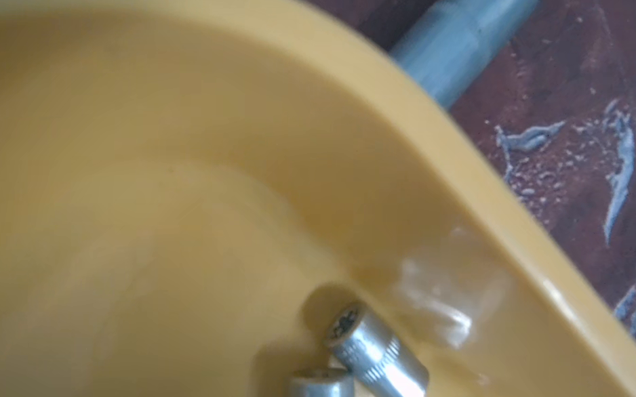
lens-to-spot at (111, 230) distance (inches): 4
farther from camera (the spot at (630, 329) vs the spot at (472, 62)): spot at (630, 329)
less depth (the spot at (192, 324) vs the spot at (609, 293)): spot at (192, 324)
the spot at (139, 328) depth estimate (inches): 4
